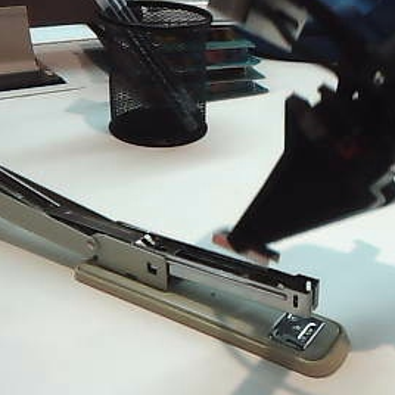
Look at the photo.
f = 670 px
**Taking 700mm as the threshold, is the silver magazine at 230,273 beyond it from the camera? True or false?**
False

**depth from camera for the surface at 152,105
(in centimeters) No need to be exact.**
56cm

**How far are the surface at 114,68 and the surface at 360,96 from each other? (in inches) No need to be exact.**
13in

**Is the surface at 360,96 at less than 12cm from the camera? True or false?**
False

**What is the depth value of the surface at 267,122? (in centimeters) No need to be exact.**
61cm

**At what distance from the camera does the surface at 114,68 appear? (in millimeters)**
560mm

